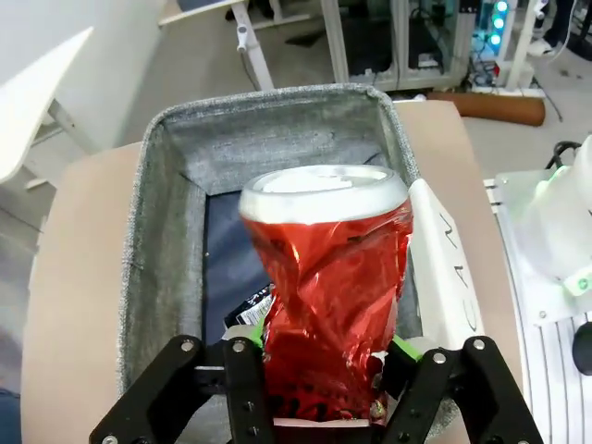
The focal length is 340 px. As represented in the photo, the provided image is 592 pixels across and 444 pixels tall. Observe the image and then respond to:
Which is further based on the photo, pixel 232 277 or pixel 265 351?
pixel 232 277

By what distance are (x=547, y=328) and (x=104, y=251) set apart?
0.588 meters

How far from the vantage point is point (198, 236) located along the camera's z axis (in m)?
0.334

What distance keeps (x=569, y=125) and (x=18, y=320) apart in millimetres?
3003

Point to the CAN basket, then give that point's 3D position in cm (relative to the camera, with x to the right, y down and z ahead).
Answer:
[166, 231], at (-12.0, 0.4, 29.8)

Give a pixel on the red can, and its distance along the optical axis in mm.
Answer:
[326,288], 101 mm

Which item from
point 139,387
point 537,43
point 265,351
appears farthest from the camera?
point 537,43

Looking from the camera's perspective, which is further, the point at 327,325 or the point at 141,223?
the point at 141,223

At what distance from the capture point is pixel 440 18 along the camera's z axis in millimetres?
1211

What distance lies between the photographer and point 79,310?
1.116 feet

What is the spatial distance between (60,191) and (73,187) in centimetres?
3.2

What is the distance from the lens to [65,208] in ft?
1.382

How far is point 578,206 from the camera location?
0.912ft

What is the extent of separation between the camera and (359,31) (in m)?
1.352

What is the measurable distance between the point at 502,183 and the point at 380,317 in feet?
1.506

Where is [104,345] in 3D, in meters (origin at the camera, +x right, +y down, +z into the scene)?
(-0.212, 0.132, 0.315)

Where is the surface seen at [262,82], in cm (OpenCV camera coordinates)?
(-12.7, -54.5, 118.7)

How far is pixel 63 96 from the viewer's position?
4.430 feet

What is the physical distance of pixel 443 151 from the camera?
0.345 meters
